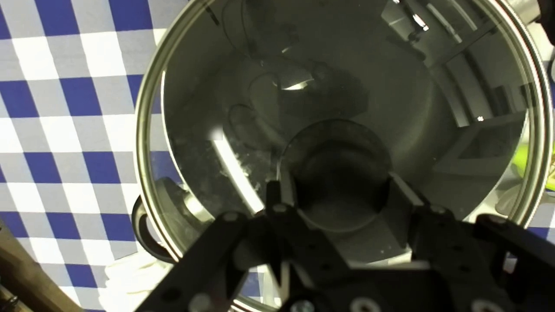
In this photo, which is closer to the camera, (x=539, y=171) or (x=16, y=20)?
(x=539, y=171)

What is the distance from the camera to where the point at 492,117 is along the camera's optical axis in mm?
191

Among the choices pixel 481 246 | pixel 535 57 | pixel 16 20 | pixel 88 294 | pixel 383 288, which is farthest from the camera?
pixel 88 294

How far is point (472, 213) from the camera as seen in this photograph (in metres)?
0.196

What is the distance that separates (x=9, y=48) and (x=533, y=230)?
0.601 meters

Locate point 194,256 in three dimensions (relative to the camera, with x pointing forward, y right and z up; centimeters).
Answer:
(9.8, -2.6, -3.0)

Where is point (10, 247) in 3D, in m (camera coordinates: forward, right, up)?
(1.496, -1.262, -0.423)

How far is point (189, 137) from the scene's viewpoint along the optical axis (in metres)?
0.207

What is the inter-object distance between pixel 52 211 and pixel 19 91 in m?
0.161

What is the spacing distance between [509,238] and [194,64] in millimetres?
180

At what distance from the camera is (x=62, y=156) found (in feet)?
1.273

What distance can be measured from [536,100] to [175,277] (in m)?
0.203

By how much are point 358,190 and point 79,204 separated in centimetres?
40.0

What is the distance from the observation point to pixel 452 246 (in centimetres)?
9.8

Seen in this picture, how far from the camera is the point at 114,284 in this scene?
44.9 cm

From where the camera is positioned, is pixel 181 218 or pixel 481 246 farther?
pixel 181 218

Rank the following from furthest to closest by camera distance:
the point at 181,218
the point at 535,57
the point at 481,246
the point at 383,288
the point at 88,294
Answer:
the point at 88,294 → the point at 181,218 → the point at 535,57 → the point at 481,246 → the point at 383,288

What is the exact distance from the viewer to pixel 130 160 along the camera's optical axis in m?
0.376

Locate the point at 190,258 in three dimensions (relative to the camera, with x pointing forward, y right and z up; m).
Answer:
(0.096, -0.027, -0.031)

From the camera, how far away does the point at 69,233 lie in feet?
1.428

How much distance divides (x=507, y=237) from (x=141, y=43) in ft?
1.101

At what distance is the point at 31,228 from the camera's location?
442 millimetres

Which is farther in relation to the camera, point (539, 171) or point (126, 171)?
point (126, 171)
